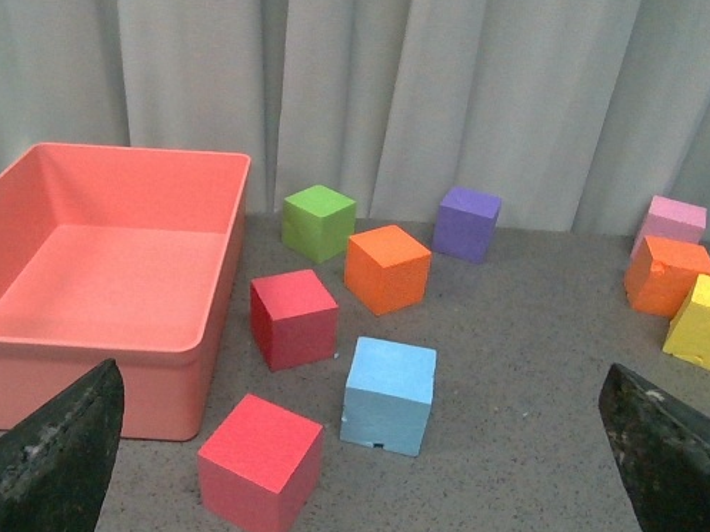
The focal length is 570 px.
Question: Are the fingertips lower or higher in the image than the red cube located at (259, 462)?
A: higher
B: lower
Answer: A

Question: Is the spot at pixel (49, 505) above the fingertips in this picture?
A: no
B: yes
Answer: A

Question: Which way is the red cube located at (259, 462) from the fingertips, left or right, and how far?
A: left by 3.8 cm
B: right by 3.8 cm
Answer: A

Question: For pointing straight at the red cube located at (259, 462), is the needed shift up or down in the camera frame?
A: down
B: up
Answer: A

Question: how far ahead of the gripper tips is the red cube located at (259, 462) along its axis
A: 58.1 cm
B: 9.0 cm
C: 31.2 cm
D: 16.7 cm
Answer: D

